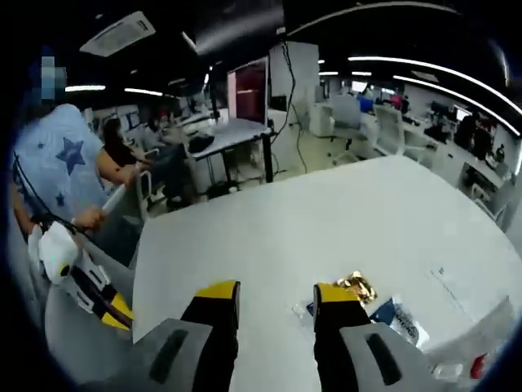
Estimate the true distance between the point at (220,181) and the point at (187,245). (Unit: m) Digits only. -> 1.6
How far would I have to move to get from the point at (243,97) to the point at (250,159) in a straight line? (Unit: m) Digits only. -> 1.5
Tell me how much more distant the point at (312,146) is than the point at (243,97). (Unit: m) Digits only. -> 2.3
